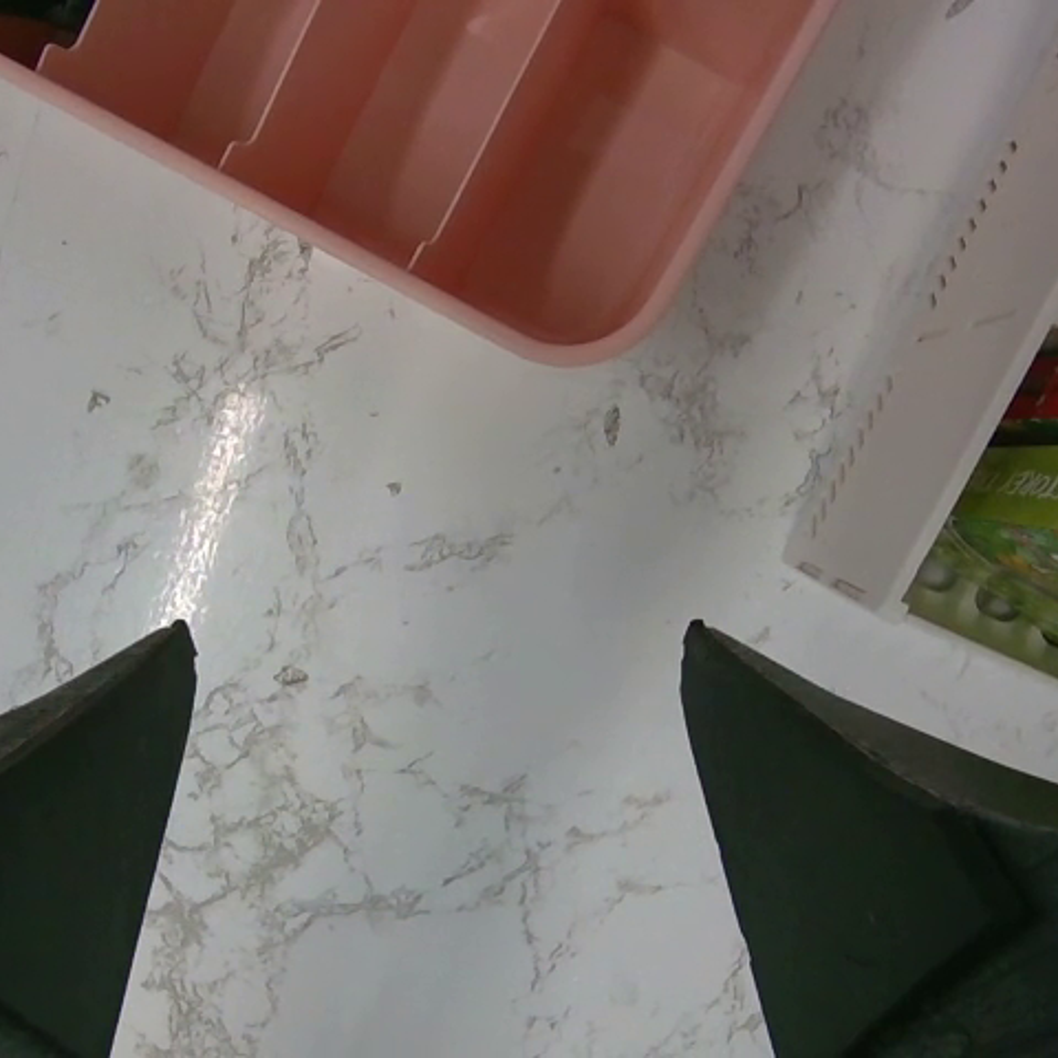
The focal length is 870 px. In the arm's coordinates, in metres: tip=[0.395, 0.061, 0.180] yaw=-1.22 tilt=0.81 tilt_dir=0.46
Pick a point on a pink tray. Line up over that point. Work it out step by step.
Pink tray: at (525, 164)
Where the gripper would land: (489, 560)
Offset right in the picture ~ 0.014 m
Offset up in the picture ~ 0.138 m
Picture right, in the arm's axes = (cos(yaw), sin(yaw)) = (cos(-1.22), sin(-1.22)) = (0.344, -0.939)
Picture up, in the arm's axes = (-sin(yaw), cos(yaw)) = (0.939, 0.344)
Move = offset right * picture right + offset up * picture up = 0.014 * (0.344, -0.939) + 0.138 * (0.939, 0.344) = (0.134, 0.034) m
New position = tip + move = (0.395, 0.061) + (0.134, 0.034) = (0.529, 0.095) m
Length of the move = sqrt(0.134**2 + 0.034**2) = 0.138 m
Lined up already (within 0.02 m)? 0.138 >= 0.02, so no
